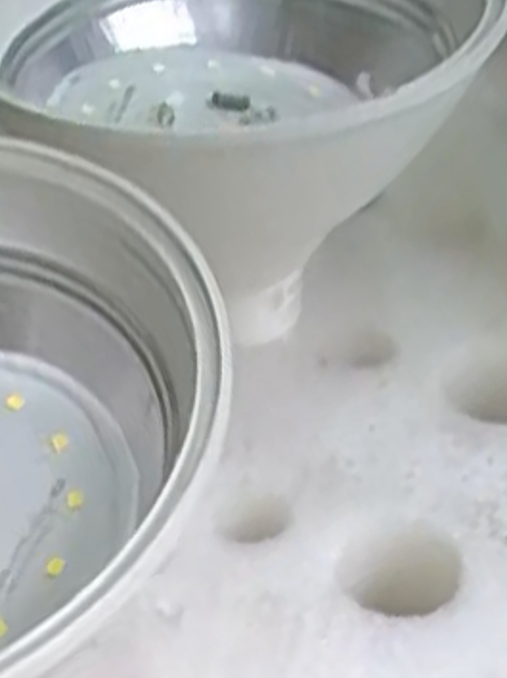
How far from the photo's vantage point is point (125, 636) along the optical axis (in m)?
0.224

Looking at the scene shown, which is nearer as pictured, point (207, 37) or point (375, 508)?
point (375, 508)

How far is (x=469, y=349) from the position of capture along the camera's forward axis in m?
0.287

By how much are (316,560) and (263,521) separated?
0.053 ft

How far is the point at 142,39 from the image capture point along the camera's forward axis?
28.7 centimetres

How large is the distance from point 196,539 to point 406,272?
10.5 cm

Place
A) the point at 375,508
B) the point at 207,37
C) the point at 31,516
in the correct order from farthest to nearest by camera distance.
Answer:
the point at 207,37 → the point at 375,508 → the point at 31,516

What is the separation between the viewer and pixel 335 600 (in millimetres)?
231

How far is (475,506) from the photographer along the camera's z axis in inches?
9.68

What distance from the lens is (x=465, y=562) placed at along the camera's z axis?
0.771ft

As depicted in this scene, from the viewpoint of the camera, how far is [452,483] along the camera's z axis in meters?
0.251

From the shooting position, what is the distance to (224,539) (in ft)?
0.810

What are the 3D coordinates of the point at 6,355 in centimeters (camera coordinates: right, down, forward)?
(-4.5, 0.3, 20.9)

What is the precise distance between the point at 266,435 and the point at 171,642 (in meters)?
0.059

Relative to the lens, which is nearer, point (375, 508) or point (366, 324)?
point (375, 508)

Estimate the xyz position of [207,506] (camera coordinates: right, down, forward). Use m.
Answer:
(-0.010, 0.037, 0.251)

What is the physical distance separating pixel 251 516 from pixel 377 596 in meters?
0.035

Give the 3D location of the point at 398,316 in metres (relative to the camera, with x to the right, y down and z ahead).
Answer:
(0.037, -0.005, 0.298)

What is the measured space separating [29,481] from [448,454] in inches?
4.22

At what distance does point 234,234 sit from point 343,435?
5.6 cm

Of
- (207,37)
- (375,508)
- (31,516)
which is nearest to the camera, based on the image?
(31,516)

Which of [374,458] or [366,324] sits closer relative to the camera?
[374,458]

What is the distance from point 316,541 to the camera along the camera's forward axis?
0.799ft
